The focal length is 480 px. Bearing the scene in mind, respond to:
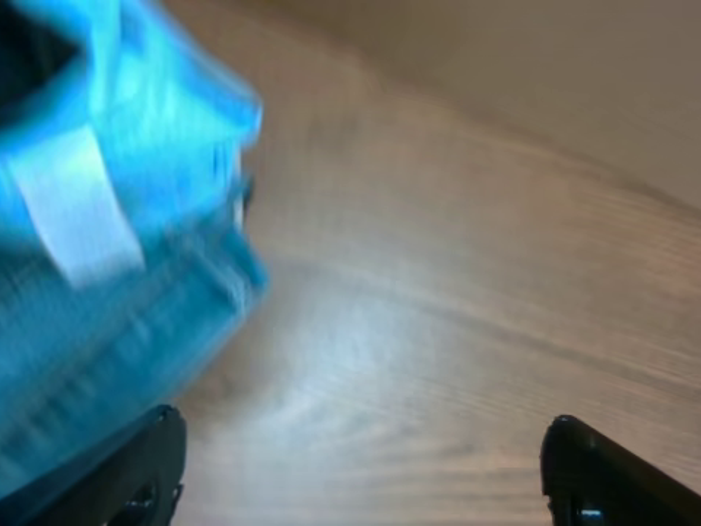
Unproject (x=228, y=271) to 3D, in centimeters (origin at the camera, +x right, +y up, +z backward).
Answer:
(-5.2, -0.3, -20.4)

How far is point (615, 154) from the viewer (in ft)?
1.26

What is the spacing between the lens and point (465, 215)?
36.0cm

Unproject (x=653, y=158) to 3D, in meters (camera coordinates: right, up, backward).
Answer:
(0.245, 0.085, -0.372)

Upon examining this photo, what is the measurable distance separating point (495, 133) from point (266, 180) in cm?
18.6

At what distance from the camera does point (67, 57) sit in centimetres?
15.4

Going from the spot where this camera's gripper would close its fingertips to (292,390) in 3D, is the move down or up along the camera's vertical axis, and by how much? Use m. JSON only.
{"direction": "down", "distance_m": 0.050}

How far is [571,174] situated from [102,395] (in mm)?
370

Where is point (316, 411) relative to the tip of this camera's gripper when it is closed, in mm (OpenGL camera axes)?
(-25, -65, -221)

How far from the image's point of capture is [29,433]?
0.17 m

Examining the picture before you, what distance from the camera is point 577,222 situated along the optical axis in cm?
38.7

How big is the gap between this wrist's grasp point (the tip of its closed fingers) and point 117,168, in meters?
0.13

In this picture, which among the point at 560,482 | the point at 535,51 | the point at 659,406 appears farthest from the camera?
the point at 659,406

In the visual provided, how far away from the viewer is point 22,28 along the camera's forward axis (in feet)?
0.48

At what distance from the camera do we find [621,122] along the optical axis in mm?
339

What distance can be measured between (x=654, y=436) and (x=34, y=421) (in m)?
0.43

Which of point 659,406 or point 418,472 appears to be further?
point 659,406

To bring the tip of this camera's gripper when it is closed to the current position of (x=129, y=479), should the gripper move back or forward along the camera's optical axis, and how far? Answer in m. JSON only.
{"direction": "back", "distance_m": 0.021}

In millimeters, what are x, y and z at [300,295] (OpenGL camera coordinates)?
(-34, -22, -322)

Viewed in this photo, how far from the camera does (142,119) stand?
17.7 centimetres

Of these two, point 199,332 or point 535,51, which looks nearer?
point 199,332

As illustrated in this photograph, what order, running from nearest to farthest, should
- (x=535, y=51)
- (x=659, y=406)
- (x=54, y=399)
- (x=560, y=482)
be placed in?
(x=560, y=482) < (x=54, y=399) < (x=535, y=51) < (x=659, y=406)

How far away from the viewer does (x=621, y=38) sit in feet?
0.87

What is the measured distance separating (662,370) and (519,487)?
166 mm

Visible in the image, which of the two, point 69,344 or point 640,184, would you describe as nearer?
point 69,344

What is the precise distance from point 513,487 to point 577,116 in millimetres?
283

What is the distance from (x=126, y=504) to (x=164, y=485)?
0.01 meters
